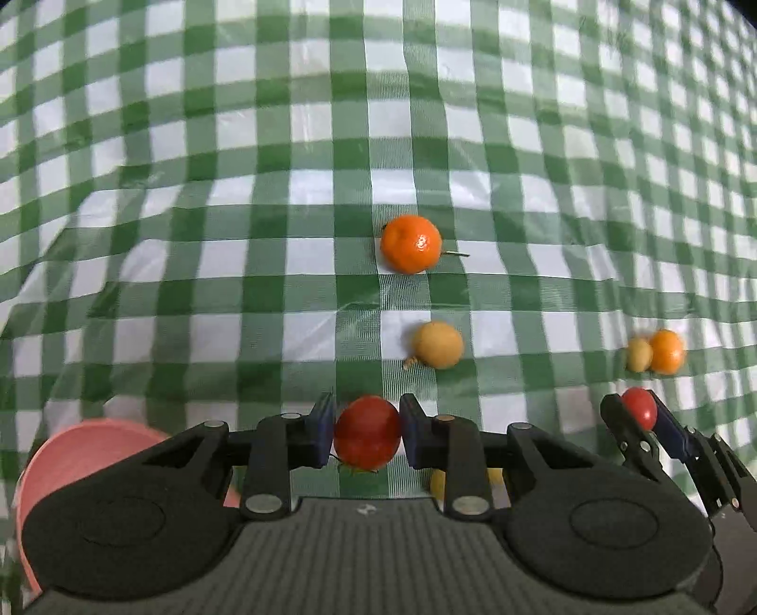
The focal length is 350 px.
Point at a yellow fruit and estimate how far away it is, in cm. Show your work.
Position in the image: (438, 344)
Endpoints: (433, 368), (437, 320)
Size in pixels = √((437 - 433)² + (368 - 320)²) = 48 px
Physical size ≈ 2.9 cm
Depth = focal length × physical size / size in pixels = 350 × 2.9 / 48 = 21.1 cm
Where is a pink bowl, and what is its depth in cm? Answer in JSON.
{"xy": [90, 454], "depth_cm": 15.7}
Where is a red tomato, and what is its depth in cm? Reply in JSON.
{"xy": [368, 439], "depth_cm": 12.7}
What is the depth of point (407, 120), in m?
0.25
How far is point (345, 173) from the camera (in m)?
0.26
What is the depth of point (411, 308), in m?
0.23
